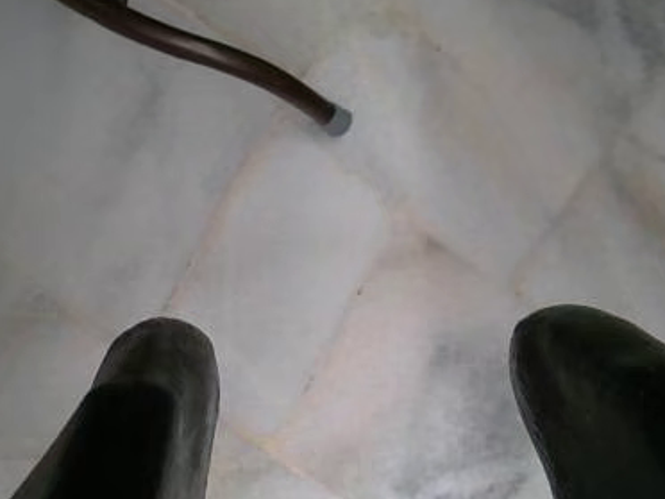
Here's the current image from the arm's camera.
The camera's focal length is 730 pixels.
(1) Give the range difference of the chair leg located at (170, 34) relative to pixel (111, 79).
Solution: -11.7 cm
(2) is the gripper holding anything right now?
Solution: no, there's nothing between its two dark fingers.
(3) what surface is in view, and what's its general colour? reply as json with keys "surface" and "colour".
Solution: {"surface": "marble-look floor", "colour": "pale grey-white"}
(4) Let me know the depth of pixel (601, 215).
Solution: 74.9 cm
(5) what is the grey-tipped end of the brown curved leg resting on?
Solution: it's resting on the pale marble-look floor.
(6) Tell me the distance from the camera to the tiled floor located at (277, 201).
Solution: 67.9 cm
